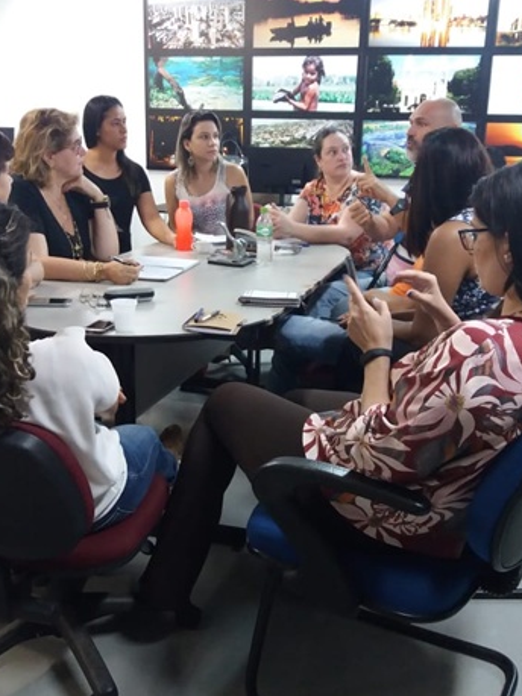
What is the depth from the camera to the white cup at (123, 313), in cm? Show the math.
Edges: (124, 298), (123, 332)
Real size across the view: about 9.6 cm
Apparent size = sqrt((124 - 123)^2 + (332 - 298)^2) = 34 px
Focal length: about 720 px
Distance = focal length * real size / apparent size = 720 * 9.6 / 34 = 203.3 cm
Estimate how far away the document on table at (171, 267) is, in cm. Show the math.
Edges: (136, 260), (198, 260)
Real size across the view: about 23.1 cm
Apparent size = 198 - 136 = 62 px
Distance = focal length * real size / apparent size = 720 * 23.1 / 62 = 268.3 cm
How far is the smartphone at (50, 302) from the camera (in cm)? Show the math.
Edges: (28, 300), (72, 303)
Real size across the view: about 12.9 cm
Apparent size = sqrt((72 - 28)^2 + (303 - 300)^2) = 44 px
Distance = focal length * real size / apparent size = 720 * 12.9 / 44 = 211.1 cm
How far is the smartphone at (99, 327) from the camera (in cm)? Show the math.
Edges: (85, 327), (115, 327)
Real size across the view: about 7.7 cm
Apparent size = 115 - 85 = 30 px
Distance = focal length * real size / apparent size = 720 * 7.7 / 30 = 184.8 cm
